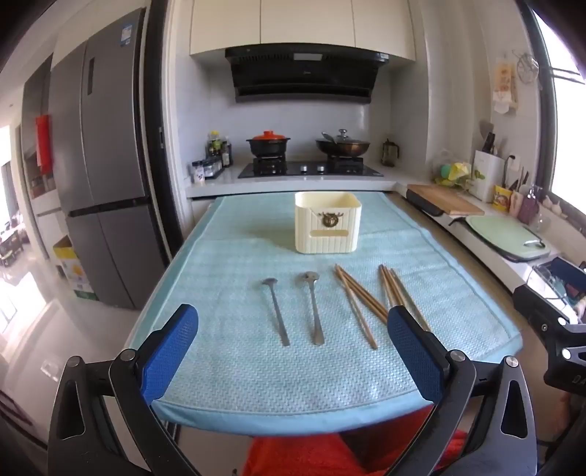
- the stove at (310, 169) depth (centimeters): 116.5
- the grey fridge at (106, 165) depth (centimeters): 81.2
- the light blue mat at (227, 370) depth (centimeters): 28.9
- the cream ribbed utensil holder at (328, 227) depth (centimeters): 53.1
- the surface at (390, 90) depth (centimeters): 122.6
